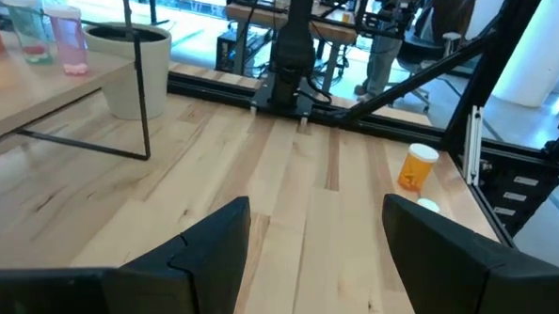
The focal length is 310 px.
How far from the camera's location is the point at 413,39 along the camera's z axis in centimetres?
314.9

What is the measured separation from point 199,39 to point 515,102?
13.108 ft

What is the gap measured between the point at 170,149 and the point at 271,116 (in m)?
0.23

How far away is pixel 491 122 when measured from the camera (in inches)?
125.68

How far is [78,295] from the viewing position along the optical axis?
0.122 ft

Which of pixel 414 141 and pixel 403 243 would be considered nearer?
pixel 403 243

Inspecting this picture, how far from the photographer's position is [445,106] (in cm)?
339.5

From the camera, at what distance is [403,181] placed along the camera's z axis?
494 millimetres

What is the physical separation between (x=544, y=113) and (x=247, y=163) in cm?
476.9

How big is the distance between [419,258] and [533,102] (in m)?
4.70

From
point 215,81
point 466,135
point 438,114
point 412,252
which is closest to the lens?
point 412,252

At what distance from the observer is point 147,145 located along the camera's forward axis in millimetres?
441

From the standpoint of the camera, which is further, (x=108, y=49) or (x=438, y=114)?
(x=438, y=114)

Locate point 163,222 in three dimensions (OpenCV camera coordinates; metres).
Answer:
(-0.136, 0.077, 0.360)

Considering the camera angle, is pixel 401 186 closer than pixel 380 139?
Yes

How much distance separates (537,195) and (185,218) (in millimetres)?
711

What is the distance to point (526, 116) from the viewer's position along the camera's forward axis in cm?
357.8

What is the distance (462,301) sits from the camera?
0.210 feet

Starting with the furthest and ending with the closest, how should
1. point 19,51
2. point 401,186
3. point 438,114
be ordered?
point 438,114
point 401,186
point 19,51

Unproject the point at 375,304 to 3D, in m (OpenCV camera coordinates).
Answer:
(0.099, 0.151, 0.308)

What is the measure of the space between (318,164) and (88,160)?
0.34 meters

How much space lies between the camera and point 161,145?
1.620ft

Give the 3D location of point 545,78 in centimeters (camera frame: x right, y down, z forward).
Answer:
(310.4, -91.8, 343.2)
